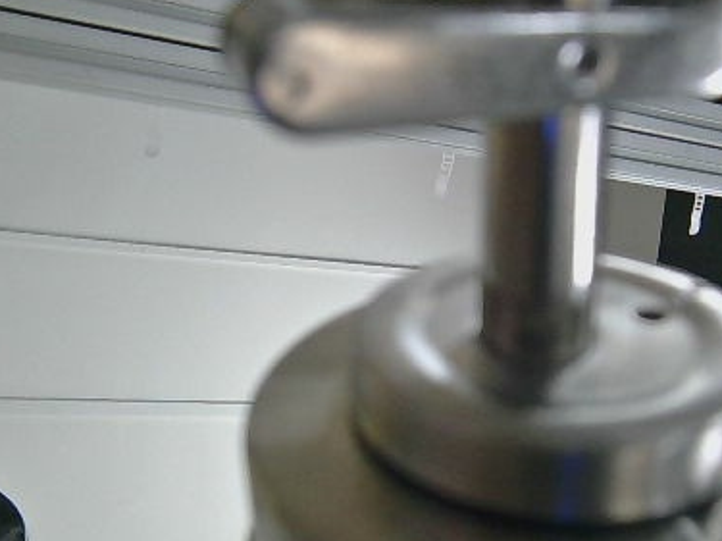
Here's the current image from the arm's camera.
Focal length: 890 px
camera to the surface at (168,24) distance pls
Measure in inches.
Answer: 19.2 inches
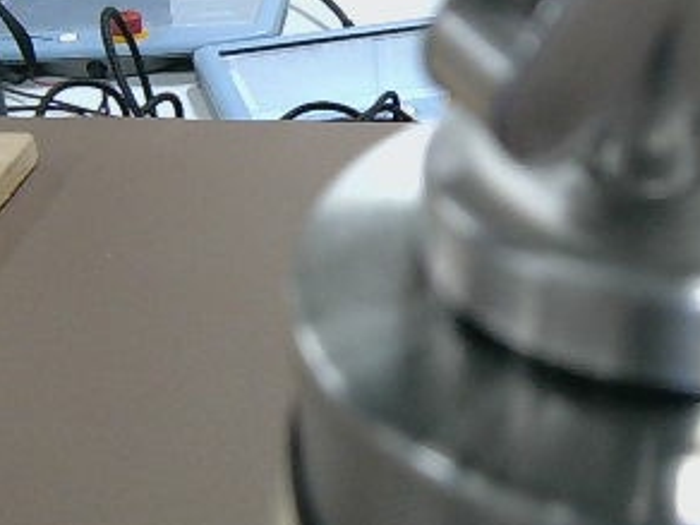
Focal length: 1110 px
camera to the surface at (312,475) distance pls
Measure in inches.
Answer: 6.4 inches
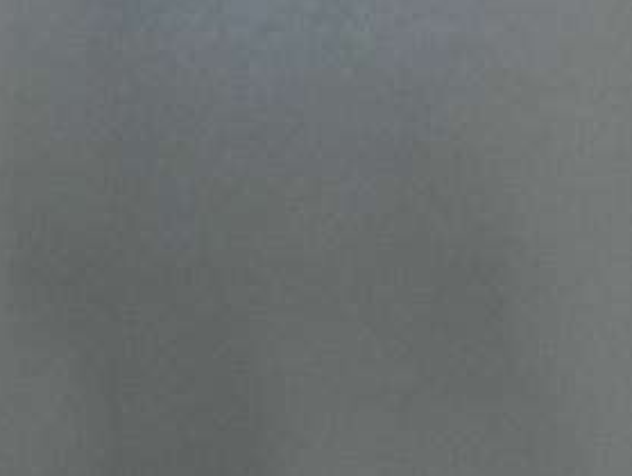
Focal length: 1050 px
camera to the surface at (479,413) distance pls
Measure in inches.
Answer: 13.7 inches
